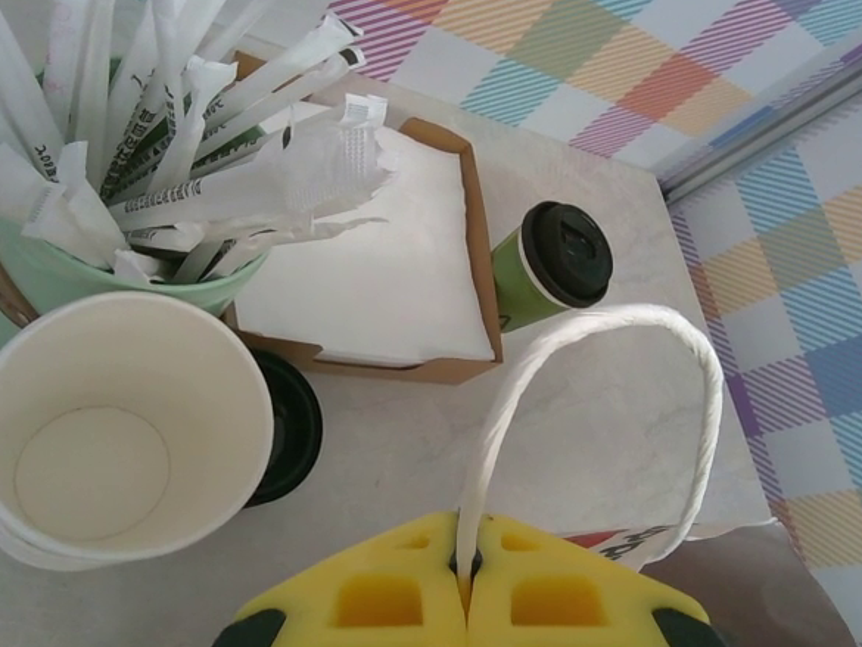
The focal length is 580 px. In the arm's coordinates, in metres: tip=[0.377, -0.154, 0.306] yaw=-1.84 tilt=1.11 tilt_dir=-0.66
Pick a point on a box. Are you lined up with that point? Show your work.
Box: at (450, 370)
Going straight down, the gripper lands at: (123, 622)
Offset right in the image ≈ 0.172 m
Offset up in the image ≈ 0.174 m
Image right, in the arm's axes = (cos(yaw), sin(yaw)) = (cos(-1.84), sin(-1.84)) = (-0.266, -0.964)
Image up, in the arm's axes = (-sin(yaw), cos(yaw)) = (0.964, -0.266)
Move = offset right × image right + offset up × image up = 0.172 × (-0.266, -0.964) + 0.174 × (0.964, -0.266) = (0.122, -0.212) m
New position = tip + move = (0.377, -0.154) + (0.122, -0.212) = (0.499, -0.366) m
Length of the move = √(0.122² + (-0.212)²) = 0.245 m
Lined up (within 0.02 m)? 0.245 ≥ 0.02, so no
